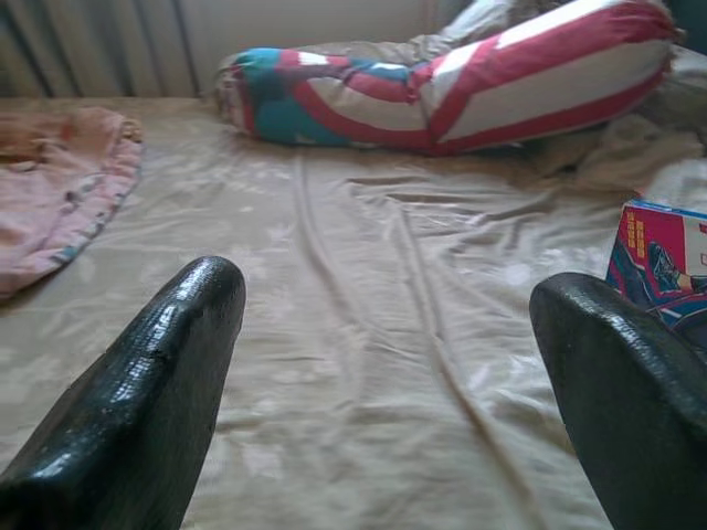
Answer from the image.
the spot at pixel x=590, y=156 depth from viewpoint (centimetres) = 84.8
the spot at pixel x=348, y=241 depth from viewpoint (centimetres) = 67.2
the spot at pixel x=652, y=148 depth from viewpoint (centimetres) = 83.7
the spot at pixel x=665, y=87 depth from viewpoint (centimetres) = 83.8
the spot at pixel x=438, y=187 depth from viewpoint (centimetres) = 82.4
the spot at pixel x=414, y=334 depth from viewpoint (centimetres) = 49.8
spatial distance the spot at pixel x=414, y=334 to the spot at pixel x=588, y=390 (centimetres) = 42.4
